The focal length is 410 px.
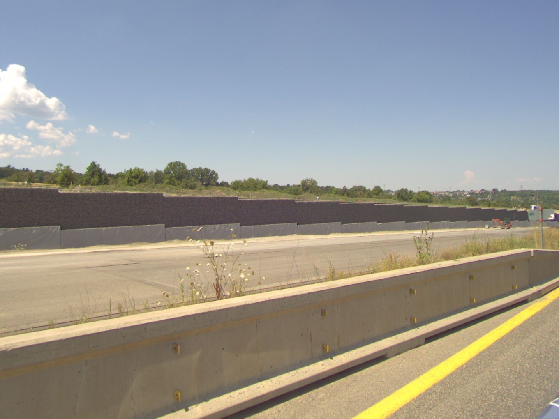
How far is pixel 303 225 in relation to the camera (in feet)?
180

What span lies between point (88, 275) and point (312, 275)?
10.00m

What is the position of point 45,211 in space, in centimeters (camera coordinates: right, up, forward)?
(-1896, -20, 3118)

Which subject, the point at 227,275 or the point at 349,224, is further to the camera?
the point at 349,224

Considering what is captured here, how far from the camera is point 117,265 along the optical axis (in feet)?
68.7

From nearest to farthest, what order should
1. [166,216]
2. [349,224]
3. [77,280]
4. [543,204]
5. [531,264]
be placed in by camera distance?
[531,264] < [543,204] < [77,280] < [166,216] < [349,224]

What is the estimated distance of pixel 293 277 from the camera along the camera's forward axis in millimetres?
18281

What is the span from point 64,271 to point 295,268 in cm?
1124

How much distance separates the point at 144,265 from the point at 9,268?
21.5ft

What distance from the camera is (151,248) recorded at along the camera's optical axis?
31.6 m

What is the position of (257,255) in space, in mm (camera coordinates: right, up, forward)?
(-1501, -2924, 27191)

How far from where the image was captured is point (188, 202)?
41547mm

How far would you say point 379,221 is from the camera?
228 feet

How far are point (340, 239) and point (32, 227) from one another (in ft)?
97.9

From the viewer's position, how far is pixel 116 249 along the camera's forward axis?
3040 centimetres

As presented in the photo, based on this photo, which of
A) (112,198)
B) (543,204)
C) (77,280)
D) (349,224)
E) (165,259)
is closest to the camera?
(543,204)

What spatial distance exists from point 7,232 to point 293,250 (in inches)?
855

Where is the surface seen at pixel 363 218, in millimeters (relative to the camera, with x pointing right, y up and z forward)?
(12950, -1295, 65871)

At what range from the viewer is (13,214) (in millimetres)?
29499

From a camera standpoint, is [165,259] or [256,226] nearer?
[165,259]

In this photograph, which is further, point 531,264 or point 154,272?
point 154,272

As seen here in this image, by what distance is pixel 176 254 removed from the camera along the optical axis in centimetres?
2734

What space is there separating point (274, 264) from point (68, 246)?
1987cm
